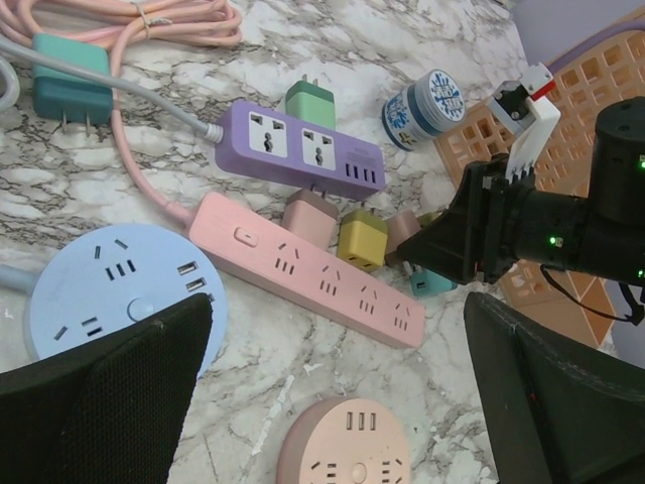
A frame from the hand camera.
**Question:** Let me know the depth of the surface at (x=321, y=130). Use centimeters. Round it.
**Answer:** 39 centimeters

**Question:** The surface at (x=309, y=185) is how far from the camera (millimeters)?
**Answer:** 395 millimeters

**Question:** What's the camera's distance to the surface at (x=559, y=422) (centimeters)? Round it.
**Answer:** 8 centimeters

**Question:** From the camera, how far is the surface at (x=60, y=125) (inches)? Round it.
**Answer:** 12 inches

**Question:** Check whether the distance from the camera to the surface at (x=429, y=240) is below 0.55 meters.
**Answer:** yes

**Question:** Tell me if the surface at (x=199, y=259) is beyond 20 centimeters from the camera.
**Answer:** yes

